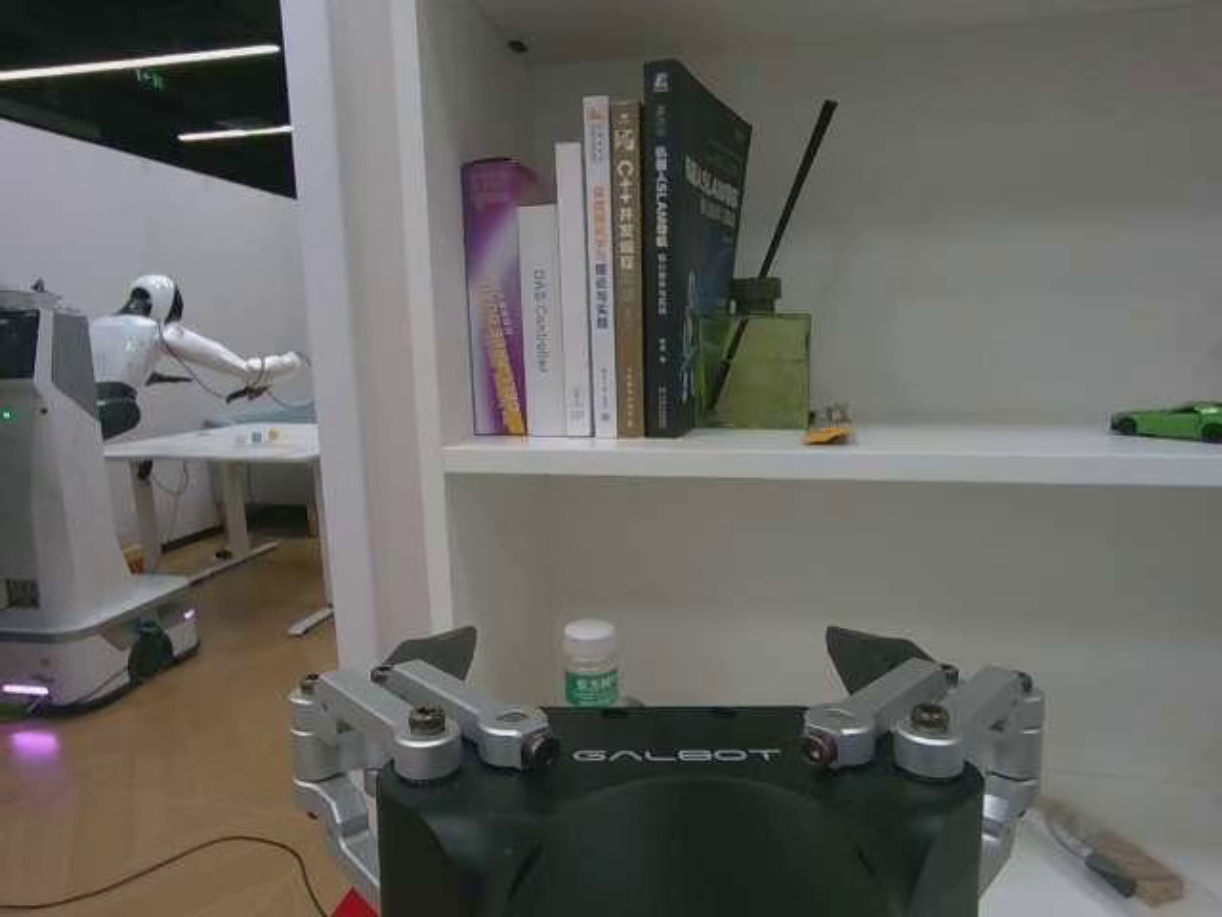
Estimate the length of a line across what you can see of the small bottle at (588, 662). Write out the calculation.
Real size ≈ 3.9 cm
Opposite edges: (566, 662), (617, 662)
Apparent size = 617 - 566 = 51 px
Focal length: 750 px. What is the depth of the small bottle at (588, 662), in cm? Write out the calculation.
Distance from the camera = focal length × real size / apparent size = 750 × 3.9 / 51 = 57.4 cm
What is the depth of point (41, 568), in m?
2.316
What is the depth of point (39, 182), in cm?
348.6
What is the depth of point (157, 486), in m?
3.857
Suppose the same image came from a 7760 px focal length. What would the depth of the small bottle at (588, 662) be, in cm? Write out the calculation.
Distance from the camera = focal length × real size / apparent size = 7760 × 3.9 / 51 = 593.4 cm
